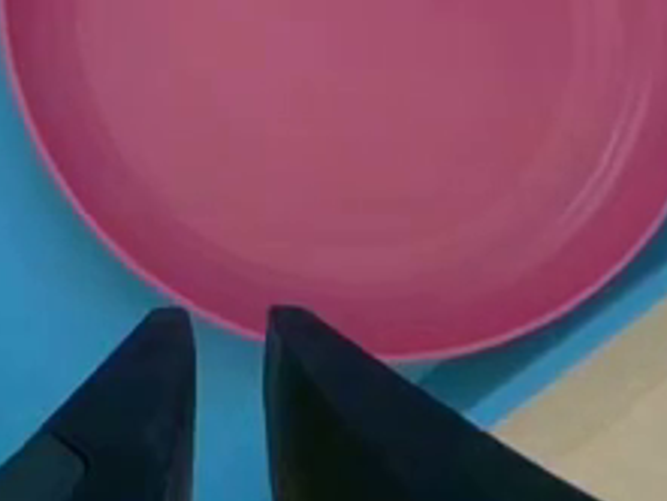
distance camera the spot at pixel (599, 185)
36.3 cm
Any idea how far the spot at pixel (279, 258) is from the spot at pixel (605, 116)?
13.0 cm
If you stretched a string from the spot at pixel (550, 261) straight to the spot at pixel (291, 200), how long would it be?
9.0 cm
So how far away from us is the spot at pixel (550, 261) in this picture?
35.4 cm
